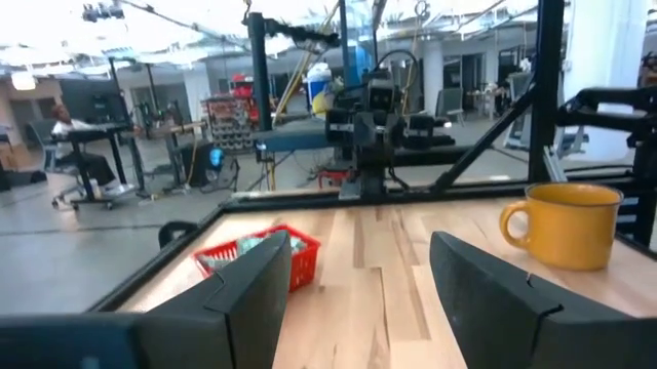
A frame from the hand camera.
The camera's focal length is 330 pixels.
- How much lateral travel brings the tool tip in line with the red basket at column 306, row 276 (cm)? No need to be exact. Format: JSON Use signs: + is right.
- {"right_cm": -4}
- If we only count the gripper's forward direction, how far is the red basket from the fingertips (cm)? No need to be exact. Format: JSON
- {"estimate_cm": 22}
